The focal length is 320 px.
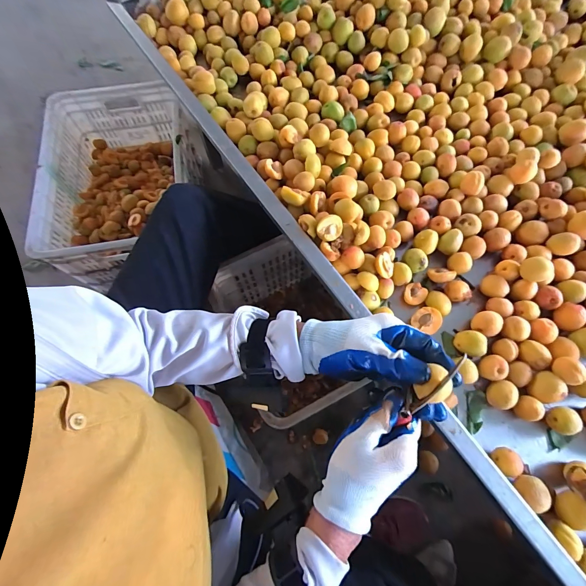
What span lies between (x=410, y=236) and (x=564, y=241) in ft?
0.778

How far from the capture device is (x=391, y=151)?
1.958 ft

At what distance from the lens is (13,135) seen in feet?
3.959

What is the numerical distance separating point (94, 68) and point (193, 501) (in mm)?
1666

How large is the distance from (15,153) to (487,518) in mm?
1862

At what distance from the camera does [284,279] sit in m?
0.862

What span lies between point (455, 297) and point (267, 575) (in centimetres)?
43.2

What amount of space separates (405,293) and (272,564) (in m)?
0.388

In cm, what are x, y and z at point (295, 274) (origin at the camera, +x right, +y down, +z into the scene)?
(0.6, -5.2, 87.5)

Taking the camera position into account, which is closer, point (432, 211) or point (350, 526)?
point (350, 526)

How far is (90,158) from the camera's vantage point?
100.8cm

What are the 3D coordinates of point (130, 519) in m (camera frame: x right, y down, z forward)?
(-0.125, 0.175, 0.243)

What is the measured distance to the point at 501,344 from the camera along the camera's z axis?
462mm

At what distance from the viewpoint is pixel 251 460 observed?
55.8 centimetres

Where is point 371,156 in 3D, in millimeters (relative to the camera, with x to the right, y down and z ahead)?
(148, -257, 593)

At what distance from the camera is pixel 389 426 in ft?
0.987

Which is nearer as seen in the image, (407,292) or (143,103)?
(407,292)

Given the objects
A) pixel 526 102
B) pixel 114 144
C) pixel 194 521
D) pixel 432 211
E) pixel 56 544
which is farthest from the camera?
pixel 114 144

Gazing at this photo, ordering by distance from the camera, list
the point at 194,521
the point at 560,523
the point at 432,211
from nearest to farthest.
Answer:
the point at 194,521
the point at 560,523
the point at 432,211

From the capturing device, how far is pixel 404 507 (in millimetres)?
742

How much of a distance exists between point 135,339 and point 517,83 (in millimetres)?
863

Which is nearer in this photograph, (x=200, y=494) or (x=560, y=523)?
(x=200, y=494)

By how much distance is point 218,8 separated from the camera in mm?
706
